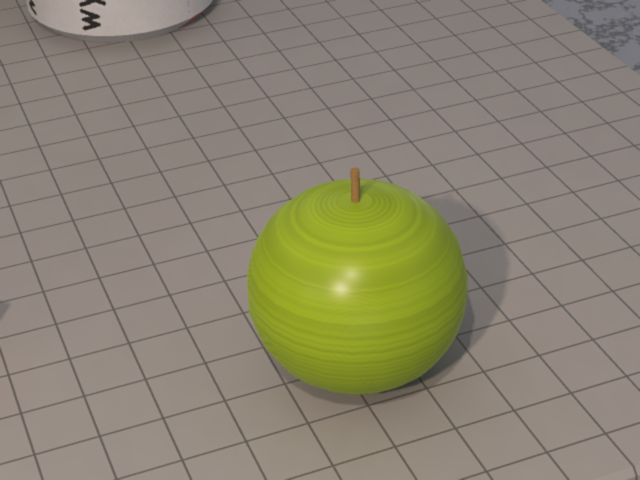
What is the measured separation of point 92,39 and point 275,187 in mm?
150

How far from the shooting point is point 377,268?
36.3cm

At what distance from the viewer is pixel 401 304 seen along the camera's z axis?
0.364 meters

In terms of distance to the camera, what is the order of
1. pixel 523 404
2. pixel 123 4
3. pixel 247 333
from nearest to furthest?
pixel 523 404
pixel 247 333
pixel 123 4

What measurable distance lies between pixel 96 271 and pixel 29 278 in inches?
0.88

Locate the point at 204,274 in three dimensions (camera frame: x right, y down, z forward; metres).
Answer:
(-0.039, 0.012, 0.452)

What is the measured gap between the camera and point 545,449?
37.8cm

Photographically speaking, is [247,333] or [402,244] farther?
[247,333]

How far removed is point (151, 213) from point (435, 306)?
14.9 cm

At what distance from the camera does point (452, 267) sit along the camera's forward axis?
0.377 m

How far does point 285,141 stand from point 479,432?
17.7 centimetres

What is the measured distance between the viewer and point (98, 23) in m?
0.588

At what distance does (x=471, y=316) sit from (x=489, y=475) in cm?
7.1

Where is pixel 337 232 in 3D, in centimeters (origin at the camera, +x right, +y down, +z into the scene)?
(0.5, -0.2, 36.8)

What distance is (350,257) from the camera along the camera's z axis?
364 mm

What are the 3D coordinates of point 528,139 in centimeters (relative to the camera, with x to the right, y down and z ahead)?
(8.1, -3.9, 51.9)

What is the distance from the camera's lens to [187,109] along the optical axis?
1.792 ft

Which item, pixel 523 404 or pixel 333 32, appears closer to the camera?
pixel 523 404

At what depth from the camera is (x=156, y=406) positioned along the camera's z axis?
0.397m

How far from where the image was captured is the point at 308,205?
0.379 metres

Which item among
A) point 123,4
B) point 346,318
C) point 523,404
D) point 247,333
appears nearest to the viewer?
point 346,318

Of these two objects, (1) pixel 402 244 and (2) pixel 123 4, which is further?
(2) pixel 123 4
